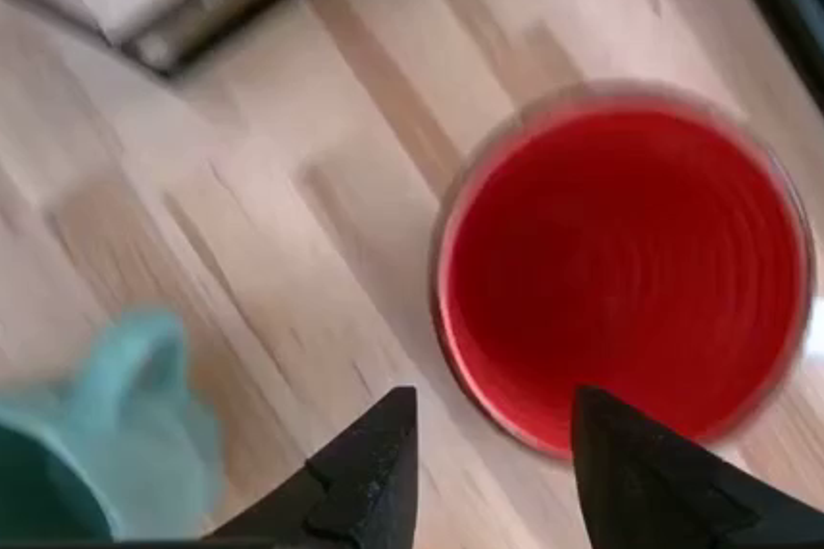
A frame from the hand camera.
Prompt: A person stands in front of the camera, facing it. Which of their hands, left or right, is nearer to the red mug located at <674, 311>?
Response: Left.

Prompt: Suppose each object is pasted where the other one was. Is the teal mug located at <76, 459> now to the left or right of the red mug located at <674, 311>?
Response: Right.

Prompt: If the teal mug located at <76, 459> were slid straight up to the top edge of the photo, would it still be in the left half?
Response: Yes.

